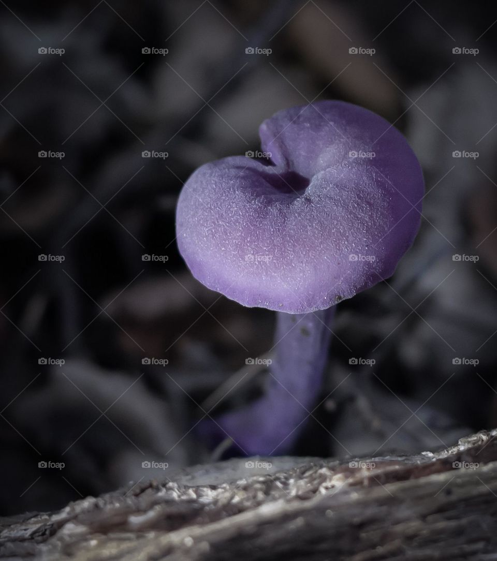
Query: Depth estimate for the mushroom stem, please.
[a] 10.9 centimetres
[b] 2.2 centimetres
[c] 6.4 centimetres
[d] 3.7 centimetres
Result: a
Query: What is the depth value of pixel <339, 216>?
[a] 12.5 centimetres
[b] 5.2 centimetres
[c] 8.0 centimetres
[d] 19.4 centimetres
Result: c
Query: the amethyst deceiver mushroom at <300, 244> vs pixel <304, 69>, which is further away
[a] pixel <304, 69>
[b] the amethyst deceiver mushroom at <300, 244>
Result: a
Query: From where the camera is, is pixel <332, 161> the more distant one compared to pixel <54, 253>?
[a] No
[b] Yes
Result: a
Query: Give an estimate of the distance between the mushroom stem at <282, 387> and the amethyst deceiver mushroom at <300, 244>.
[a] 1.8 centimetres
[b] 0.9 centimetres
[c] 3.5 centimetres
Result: c
